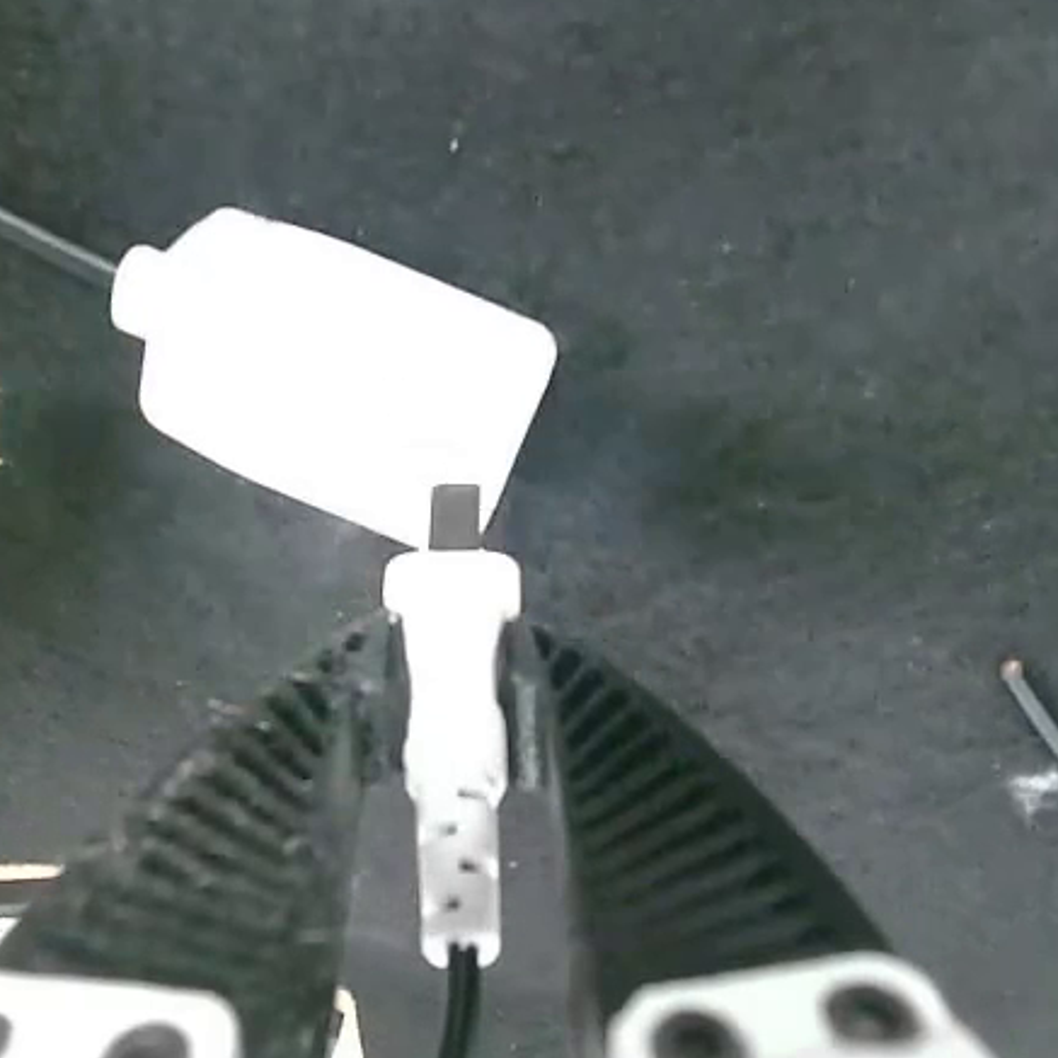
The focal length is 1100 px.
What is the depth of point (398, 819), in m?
0.21
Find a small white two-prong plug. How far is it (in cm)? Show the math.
Location: (453, 669)
Endpoints: (451, 553), (451, 947)
Apparent size = 947 - 553 = 394 px
Actual size ≈ 4.5 cm
Distance from the camera = focal length * actual size / apparent size = 1100 * 4.5 / 394 = 12.6 cm
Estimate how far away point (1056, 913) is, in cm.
20.4
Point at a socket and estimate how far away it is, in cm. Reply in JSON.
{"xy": [342, 378], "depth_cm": 14.0}
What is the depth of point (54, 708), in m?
0.21
